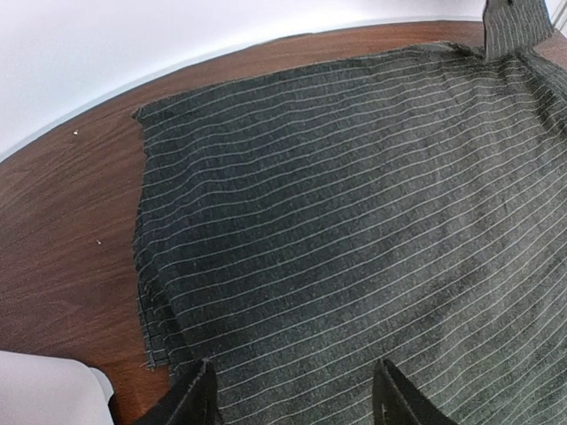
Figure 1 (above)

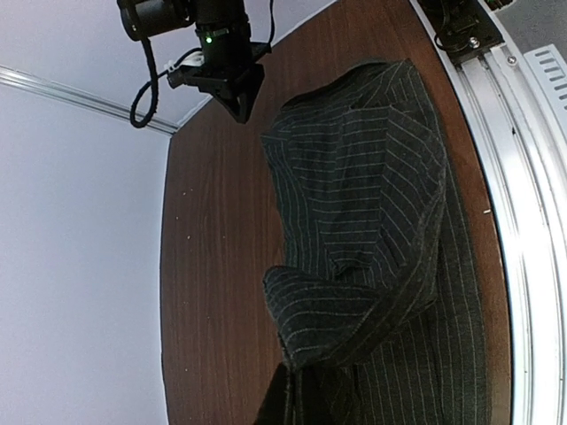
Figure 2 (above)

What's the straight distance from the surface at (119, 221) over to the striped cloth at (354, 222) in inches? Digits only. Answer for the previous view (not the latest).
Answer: 8.2
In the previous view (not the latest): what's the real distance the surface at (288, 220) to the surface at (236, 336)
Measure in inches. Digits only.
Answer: 3.8
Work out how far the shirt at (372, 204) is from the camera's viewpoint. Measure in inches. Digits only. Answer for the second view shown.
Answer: 12.0
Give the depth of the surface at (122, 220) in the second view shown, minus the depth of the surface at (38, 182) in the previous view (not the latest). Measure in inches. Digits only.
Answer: 16.3
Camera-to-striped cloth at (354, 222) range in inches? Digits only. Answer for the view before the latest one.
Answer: 9.2
